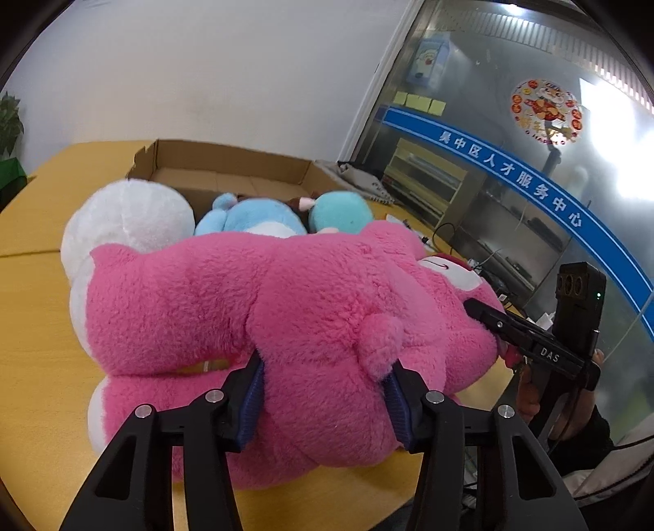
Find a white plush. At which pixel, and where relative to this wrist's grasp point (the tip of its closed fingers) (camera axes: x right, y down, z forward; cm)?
(131, 221), offset (-17.2, -8.9, 4.3)

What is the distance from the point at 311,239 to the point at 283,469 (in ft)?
0.36

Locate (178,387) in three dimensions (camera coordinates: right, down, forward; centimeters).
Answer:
(-6.9, 5.1, 9.8)

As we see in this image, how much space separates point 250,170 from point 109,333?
25.20 inches

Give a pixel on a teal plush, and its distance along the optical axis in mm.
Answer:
[339,213], 343 mm

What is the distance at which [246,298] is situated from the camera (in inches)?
4.21

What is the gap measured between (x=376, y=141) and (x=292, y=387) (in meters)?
1.40

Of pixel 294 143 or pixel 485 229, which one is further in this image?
pixel 294 143

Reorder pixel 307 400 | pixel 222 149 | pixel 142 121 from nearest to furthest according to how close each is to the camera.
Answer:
pixel 307 400 → pixel 222 149 → pixel 142 121

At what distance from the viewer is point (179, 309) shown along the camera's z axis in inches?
4.06

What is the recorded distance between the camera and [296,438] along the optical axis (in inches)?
3.63

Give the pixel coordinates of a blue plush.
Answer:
(254, 217)

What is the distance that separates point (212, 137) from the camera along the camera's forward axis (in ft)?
2.83

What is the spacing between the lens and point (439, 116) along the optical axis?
2.819ft

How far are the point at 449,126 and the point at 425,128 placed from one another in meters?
0.13

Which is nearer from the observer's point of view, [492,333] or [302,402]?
[302,402]

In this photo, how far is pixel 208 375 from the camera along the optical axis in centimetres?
10.7

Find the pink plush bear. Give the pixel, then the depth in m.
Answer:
(262, 311), 0.102 m

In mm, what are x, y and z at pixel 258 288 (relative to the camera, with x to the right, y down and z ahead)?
(-28, 3, 107)

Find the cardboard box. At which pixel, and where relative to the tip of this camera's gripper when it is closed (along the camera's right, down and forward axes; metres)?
[229,172], offset (-0.252, -0.330, 0.471)

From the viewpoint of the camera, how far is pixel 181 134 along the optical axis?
784mm

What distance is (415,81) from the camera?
0.91m
